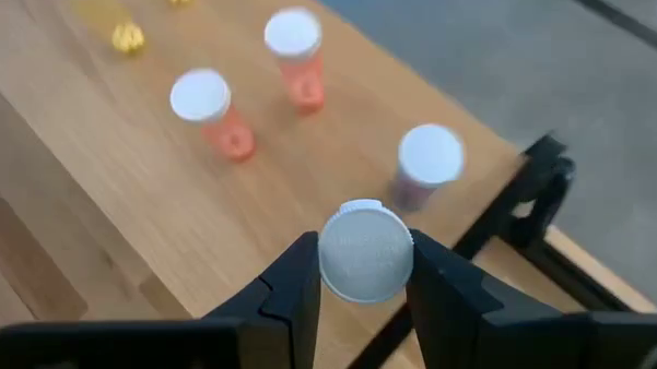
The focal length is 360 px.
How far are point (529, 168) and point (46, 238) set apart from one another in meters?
0.436

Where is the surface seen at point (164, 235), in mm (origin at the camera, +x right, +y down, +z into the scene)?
(-96, 30, 206)

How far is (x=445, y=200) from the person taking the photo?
204 mm

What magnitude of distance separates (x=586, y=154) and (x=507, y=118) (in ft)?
0.864

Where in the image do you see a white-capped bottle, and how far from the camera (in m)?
[364, 251], 0.092 m

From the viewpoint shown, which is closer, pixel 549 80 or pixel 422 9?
pixel 549 80

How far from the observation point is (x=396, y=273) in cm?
9.2

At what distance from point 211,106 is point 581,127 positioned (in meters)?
1.322

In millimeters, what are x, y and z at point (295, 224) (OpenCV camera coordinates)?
(-19, 23, 206)

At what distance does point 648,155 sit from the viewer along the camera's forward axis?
3.620ft

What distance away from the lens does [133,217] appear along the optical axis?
0.687ft

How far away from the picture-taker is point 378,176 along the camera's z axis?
0.210m

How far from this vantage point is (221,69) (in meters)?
0.236

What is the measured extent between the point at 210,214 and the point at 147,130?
0.072 m

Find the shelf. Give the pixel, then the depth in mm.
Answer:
[117, 195], 214 mm

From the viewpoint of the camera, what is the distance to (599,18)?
1246 millimetres

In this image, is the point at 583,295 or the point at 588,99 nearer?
the point at 583,295

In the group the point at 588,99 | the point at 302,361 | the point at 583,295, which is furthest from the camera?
the point at 588,99

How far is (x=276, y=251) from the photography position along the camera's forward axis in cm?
20.2
